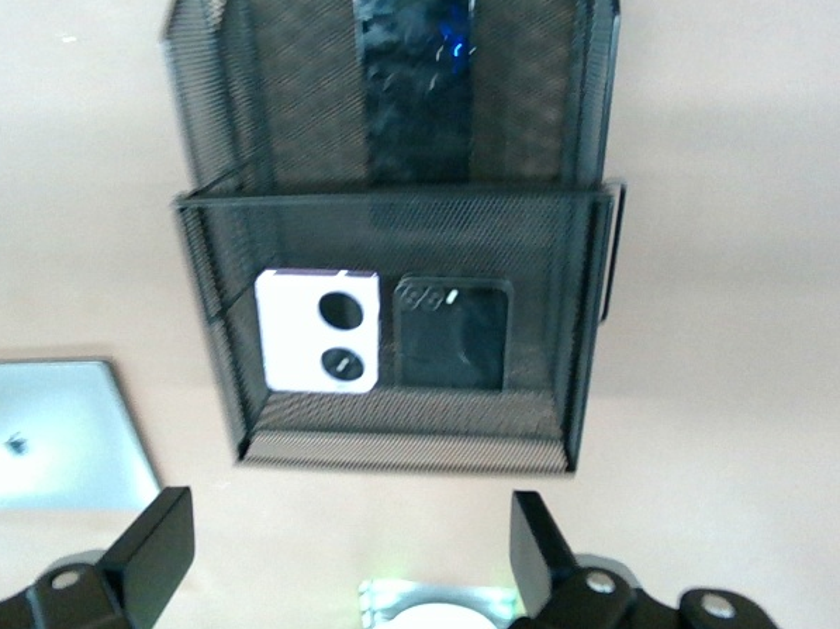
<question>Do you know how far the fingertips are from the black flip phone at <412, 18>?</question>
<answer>29.0 centimetres, roughly.</answer>
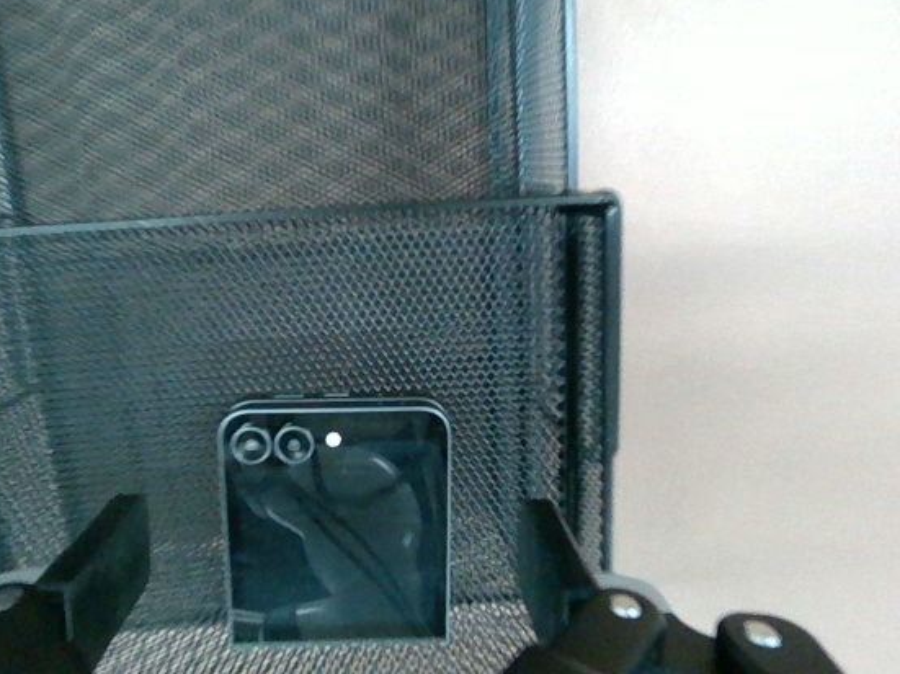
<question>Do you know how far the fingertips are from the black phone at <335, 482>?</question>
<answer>3.1 centimetres, roughly.</answer>
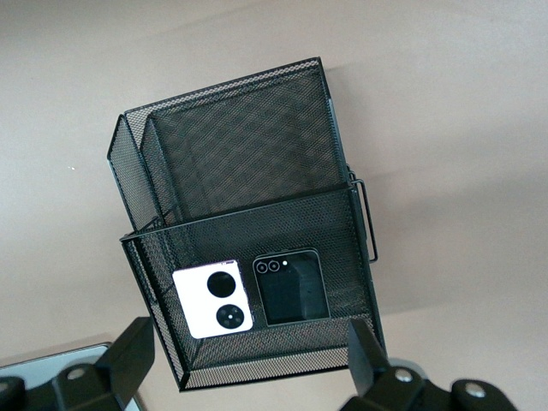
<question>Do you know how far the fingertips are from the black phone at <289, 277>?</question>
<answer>19.0 centimetres, roughly.</answer>
